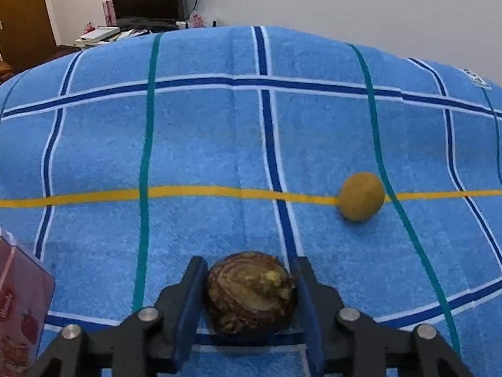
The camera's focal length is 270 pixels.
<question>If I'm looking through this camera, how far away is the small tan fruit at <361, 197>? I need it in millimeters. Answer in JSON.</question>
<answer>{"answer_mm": 133}</answer>
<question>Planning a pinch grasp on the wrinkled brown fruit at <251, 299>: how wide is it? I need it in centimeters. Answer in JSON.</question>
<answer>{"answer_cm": 3.6}</answer>
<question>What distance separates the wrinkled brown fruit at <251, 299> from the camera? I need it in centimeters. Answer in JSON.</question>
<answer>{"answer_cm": 9.6}</answer>
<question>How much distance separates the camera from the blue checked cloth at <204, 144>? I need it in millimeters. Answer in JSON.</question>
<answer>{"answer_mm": 166}</answer>
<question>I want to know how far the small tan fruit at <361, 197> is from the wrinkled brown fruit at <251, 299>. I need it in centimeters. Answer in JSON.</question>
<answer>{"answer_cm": 8.1}</answer>
